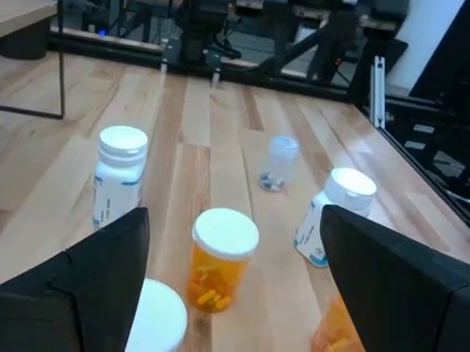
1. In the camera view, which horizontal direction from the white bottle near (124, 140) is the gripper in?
right
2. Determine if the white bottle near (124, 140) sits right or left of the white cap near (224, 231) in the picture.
left
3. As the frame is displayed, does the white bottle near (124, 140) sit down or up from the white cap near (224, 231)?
up
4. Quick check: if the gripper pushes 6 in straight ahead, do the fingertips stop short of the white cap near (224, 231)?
No
